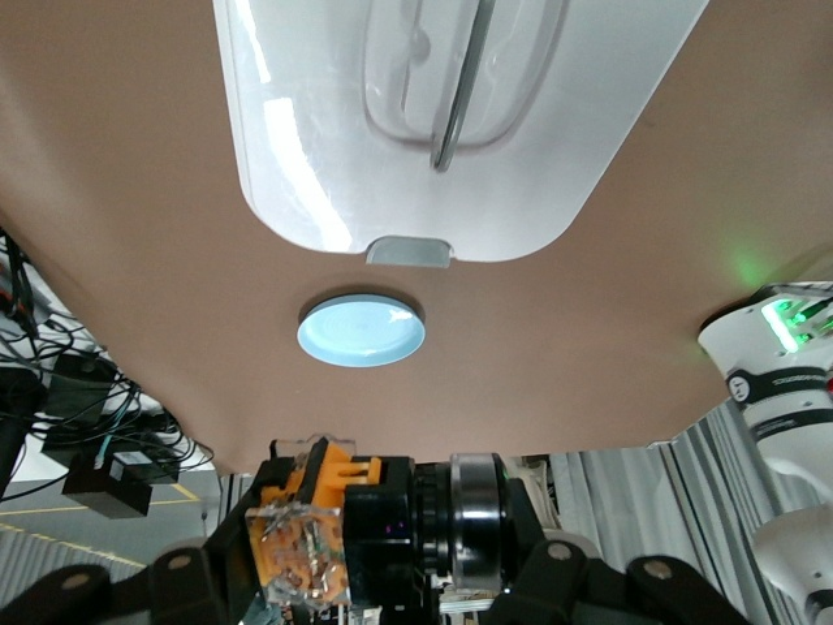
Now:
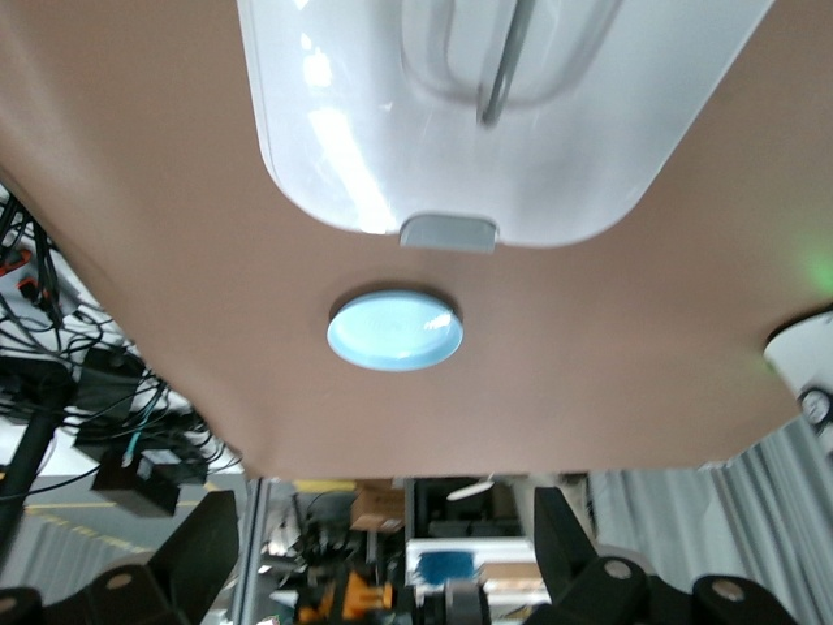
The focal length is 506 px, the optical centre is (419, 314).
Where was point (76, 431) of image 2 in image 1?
[44, 436]
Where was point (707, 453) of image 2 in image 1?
[652, 433]
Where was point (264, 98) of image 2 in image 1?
[246, 145]
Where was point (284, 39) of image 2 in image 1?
[263, 99]
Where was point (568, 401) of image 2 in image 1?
[525, 390]
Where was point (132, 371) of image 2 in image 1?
[104, 376]
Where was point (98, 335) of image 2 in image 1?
[68, 342]
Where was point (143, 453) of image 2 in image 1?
[115, 455]
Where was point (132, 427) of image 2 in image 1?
[104, 430]
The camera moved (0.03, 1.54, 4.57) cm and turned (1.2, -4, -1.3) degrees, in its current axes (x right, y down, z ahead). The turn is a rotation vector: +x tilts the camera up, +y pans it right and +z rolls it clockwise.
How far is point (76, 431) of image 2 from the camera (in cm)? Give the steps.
Same point in image 1: (44, 436)
Lens distortion: small
Corrected for the turn = (44, 436) rotated by (-1.2, 4, 1.3) degrees = (92, 433)
Parallax in x = 92 - 76 = 16 px
Pixels from centre = 92 - 419 = -327 px
Depth = (focal length * move right - pixels from centre * move ahead) / parallax = (506 * 0.03 - (-327) * 4.57) / 16 = (15.18 - (-1494.39)) / 16 = 1509.57 / 16 = 94.3 cm
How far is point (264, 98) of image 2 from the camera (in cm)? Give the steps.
Same point in image 1: (246, 145)
Lens distortion: small
Corrected for the turn = (246, 145) rotated by (-1.2, 4, 1.3) degrees = (289, 157)
Parallax in y = 157 - 98 = 59 px
Pixels from centre = 157 - 314 = -157 px
Depth = (focal length * move down - pixels from centre * move ahead) / parallax = (506 * 1.54 - (-157) * 4.57) / 59 = (779.24 - (-717.49)) / 59 = 1496.73 / 59 = 25.4 cm
